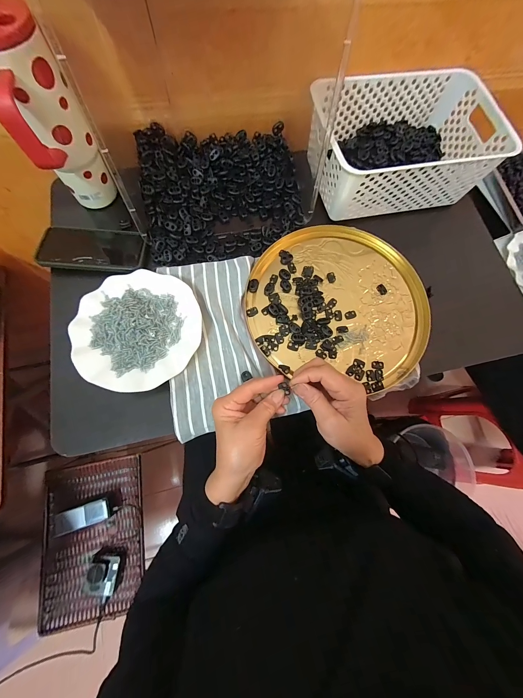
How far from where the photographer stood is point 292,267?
17.35 inches

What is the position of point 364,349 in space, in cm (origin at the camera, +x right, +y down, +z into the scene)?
(16.4, 0.1, 40.7)

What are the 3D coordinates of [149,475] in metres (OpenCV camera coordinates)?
(-0.438, 0.493, 0.998)

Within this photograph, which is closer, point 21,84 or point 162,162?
point 21,84

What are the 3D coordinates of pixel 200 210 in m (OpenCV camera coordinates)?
(-0.107, -0.241, 0.446)

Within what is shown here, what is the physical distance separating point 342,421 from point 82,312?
0.39 metres

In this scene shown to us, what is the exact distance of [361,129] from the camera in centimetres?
50.2

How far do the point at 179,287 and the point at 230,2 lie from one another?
1.232 ft

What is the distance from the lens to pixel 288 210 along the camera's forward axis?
456 mm

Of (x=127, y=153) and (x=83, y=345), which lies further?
(x=127, y=153)

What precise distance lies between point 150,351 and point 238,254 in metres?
0.22

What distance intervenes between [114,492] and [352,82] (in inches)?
41.58

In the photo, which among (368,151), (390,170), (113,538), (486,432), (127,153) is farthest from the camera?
(486,432)

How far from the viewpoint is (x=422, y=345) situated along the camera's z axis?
0.41 meters

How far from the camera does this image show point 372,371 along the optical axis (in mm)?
397

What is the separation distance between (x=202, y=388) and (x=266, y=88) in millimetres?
497

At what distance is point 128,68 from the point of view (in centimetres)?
35.6

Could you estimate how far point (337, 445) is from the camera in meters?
0.29

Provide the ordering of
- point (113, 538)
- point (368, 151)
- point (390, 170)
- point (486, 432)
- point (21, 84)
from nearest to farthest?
point (21, 84) → point (390, 170) → point (368, 151) → point (113, 538) → point (486, 432)

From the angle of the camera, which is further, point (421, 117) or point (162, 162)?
point (421, 117)

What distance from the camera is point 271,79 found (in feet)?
1.35

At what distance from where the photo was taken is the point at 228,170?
453 mm

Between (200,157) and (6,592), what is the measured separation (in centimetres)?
120.3
